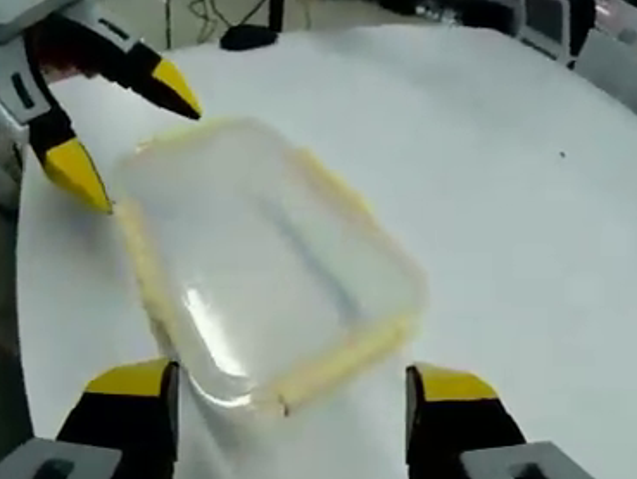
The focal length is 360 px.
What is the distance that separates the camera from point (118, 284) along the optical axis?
21.1cm

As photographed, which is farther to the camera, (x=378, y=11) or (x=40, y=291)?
(x=378, y=11)

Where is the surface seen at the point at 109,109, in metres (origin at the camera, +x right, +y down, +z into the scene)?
(-0.247, -0.151, 0.362)

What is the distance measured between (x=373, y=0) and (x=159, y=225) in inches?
197.82

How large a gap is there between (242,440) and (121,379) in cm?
9.8

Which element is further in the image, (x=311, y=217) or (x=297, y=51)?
(x=297, y=51)

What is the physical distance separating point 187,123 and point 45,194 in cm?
16.3

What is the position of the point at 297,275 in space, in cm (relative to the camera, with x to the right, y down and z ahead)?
(-1.3, 2.3, 23.4)

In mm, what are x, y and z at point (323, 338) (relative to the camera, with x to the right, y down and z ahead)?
(4, 57, 206)

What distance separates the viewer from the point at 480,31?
84.0 cm

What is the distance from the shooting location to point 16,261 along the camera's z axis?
208mm

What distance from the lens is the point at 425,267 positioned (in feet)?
0.818

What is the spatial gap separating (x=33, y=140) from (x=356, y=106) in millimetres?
339

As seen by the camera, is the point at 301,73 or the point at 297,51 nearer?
the point at 301,73

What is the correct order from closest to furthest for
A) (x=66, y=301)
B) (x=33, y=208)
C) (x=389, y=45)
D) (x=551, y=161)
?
(x=66, y=301) < (x=33, y=208) < (x=551, y=161) < (x=389, y=45)

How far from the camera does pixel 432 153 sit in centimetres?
35.0

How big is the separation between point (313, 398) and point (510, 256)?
188 mm

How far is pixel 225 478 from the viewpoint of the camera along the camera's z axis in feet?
0.479

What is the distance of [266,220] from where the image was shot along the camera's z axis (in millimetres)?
264

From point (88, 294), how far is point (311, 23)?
11.256 feet

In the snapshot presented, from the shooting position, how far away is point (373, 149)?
342 mm

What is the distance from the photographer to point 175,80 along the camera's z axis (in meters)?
0.214

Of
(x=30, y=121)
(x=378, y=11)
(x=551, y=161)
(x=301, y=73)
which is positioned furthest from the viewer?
(x=378, y=11)
